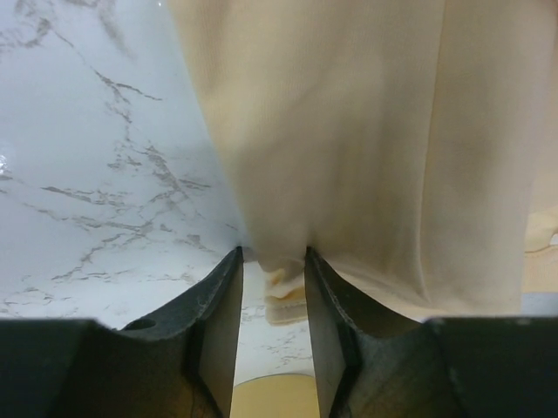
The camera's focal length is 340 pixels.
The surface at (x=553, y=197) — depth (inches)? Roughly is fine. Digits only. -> 6
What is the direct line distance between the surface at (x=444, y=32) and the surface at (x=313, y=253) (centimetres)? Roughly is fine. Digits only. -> 8
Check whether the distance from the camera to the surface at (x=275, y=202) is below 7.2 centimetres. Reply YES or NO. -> NO
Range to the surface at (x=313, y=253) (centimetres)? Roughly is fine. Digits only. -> 13
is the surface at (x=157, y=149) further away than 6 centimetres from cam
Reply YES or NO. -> YES
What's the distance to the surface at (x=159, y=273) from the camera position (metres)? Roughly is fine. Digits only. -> 0.15
